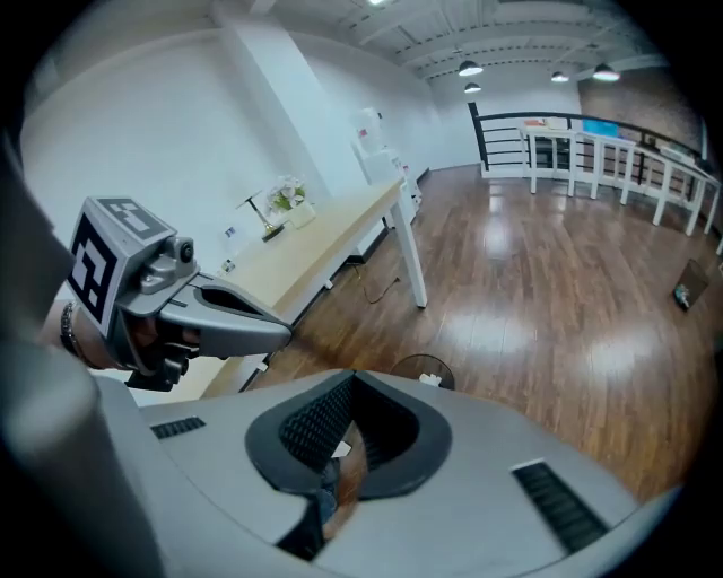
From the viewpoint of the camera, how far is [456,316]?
0.891m

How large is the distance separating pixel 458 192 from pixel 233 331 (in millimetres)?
2831

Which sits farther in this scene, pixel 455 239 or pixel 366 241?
pixel 366 241

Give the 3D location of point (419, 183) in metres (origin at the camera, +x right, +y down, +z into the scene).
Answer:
(1.251, -2.067, 2.979)

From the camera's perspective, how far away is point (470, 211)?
158.4cm

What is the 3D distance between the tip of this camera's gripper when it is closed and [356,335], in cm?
102.3

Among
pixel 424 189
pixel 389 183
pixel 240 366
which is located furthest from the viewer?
pixel 424 189

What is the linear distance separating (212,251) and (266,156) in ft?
2.658

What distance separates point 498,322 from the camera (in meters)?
0.750

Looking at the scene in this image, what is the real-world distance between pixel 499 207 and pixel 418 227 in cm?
95.7

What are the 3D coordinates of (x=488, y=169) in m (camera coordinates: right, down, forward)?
(2.145, -1.910, 2.032)

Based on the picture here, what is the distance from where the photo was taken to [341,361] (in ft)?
3.264

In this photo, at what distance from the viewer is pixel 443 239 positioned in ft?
4.689

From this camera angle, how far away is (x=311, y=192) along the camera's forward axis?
1290 mm

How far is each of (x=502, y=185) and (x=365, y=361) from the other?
9.220 feet

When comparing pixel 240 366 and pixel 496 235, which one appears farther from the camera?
pixel 496 235

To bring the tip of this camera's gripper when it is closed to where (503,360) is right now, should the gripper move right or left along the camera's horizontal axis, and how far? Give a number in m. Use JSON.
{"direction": "right", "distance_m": 0.696}

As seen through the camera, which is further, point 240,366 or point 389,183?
point 389,183

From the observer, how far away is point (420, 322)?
970mm

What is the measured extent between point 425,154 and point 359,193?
13.872ft

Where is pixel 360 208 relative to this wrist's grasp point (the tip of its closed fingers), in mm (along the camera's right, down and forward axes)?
(18, -283, 365)

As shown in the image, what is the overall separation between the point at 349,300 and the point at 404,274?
19.24 inches

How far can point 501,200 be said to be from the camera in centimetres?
150.0

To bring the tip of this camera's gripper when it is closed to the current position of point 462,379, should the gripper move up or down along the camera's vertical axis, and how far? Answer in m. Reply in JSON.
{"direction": "down", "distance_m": 0.378}

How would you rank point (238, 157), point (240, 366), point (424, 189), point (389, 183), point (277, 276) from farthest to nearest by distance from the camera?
point (424, 189) → point (238, 157) → point (389, 183) → point (277, 276) → point (240, 366)

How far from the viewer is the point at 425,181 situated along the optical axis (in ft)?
9.707

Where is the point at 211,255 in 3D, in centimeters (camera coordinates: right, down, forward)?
(-92.9, -20.0, 88.6)
